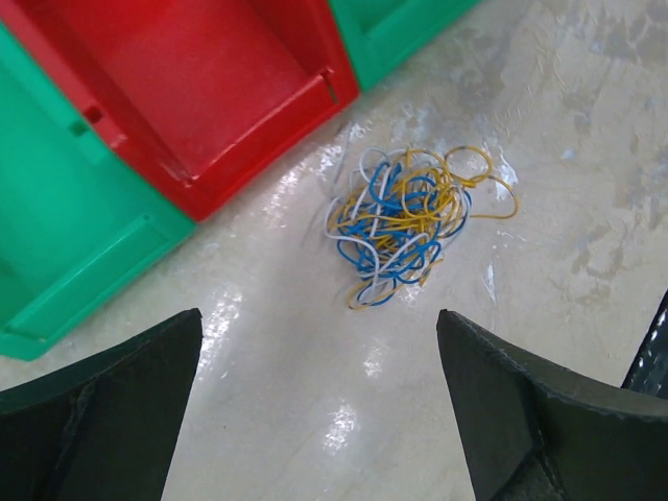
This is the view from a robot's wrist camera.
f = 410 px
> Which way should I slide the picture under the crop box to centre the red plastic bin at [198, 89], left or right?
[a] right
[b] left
a
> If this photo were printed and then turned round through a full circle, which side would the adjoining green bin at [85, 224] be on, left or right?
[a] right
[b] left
b
